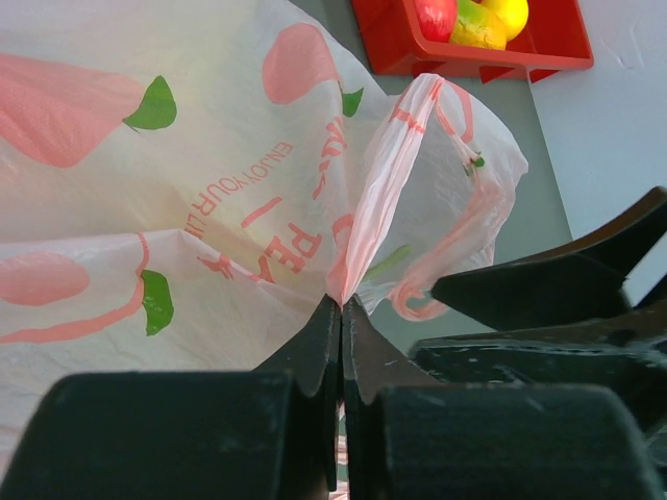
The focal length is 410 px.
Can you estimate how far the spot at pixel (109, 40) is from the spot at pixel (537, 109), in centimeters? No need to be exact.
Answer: Close to 68 centimeters.
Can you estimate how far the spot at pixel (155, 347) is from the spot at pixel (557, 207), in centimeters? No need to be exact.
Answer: Close to 63 centimeters.
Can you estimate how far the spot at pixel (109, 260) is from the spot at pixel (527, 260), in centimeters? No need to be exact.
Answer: Close to 24 centimeters.
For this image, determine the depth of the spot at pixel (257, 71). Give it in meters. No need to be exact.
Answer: Close to 0.27 meters.
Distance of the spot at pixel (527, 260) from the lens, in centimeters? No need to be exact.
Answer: I'd say 21 centimeters.
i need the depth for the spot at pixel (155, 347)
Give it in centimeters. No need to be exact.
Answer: That's 26 centimeters.
